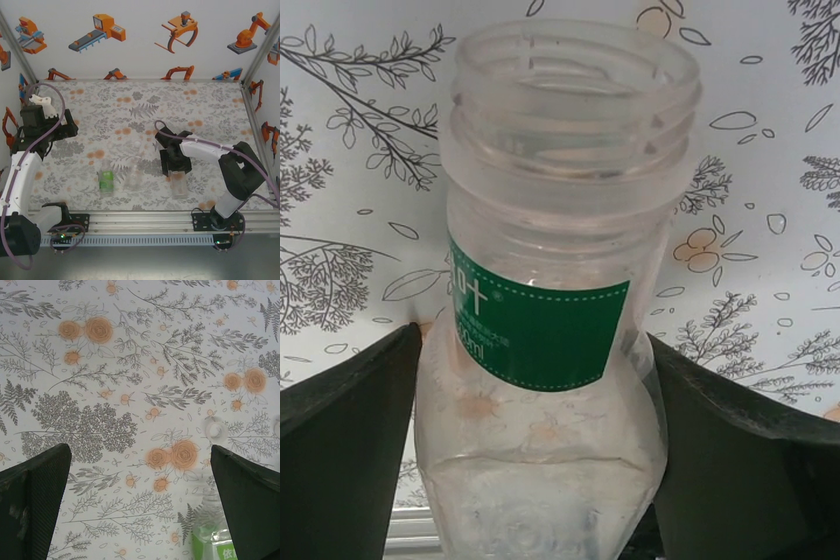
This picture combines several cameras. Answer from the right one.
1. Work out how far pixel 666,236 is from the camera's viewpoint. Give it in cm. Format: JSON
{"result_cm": 13.1}
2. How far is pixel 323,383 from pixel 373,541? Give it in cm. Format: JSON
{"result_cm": 4.1}
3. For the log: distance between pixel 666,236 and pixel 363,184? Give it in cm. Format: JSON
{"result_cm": 8.2}
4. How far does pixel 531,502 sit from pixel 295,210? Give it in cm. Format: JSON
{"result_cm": 9.5}
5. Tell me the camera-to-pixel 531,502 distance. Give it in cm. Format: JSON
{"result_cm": 11.5}
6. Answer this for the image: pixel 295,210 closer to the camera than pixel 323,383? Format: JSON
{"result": false}
